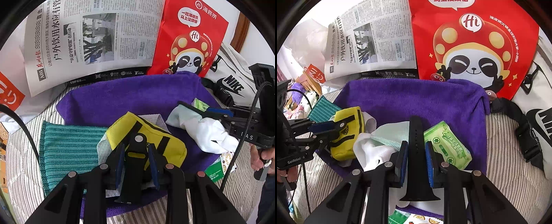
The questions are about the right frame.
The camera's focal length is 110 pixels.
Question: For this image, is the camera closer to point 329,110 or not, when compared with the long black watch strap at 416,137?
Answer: no

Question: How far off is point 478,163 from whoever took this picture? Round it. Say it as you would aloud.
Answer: eleven centimetres

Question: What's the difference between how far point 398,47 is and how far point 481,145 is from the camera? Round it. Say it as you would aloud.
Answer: six centimetres

